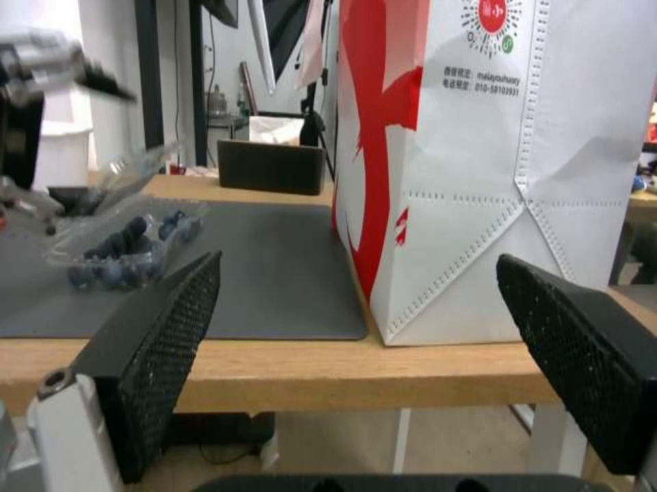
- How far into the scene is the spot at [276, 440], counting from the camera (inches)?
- 48.8 inches
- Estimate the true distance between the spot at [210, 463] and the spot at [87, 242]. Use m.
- 0.933 metres
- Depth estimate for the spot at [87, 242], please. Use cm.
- 40.1 centimetres
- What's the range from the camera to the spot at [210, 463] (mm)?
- 1137 millimetres
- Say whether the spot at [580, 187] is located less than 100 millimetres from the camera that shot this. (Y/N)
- N
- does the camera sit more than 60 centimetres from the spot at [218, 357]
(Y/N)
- N
